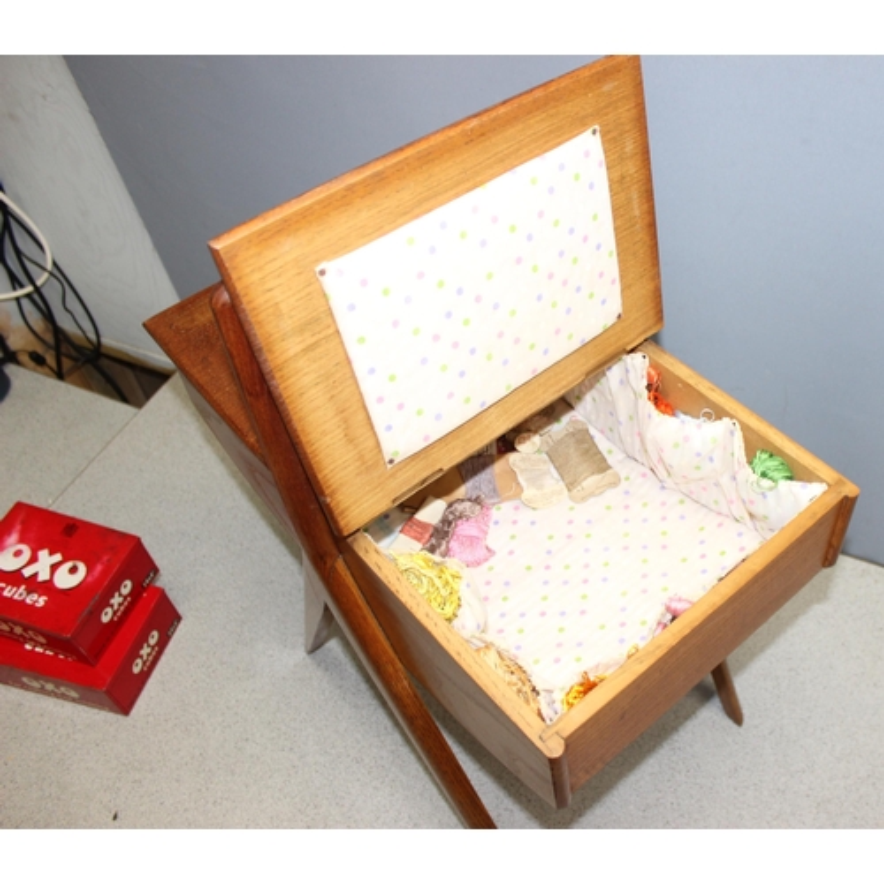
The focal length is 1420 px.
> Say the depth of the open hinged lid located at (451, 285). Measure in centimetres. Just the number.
100.2
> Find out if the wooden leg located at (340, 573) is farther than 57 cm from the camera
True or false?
true
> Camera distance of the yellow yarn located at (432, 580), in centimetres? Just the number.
115.4
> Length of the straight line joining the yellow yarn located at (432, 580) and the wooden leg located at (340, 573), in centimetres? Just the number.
8.3
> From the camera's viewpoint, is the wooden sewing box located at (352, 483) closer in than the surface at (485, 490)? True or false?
true
